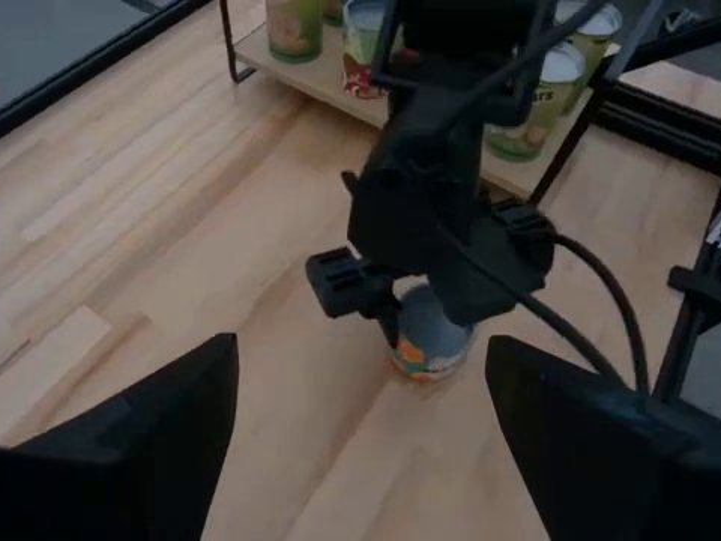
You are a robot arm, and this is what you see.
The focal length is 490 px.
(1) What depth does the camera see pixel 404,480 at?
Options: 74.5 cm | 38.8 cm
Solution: 38.8 cm
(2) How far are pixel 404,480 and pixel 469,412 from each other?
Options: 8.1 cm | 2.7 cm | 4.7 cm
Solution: 8.1 cm
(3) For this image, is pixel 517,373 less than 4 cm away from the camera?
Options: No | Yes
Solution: No
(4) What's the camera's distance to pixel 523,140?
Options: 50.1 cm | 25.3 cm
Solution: 50.1 cm
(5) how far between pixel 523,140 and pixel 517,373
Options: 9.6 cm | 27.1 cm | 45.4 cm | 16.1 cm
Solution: 45.4 cm
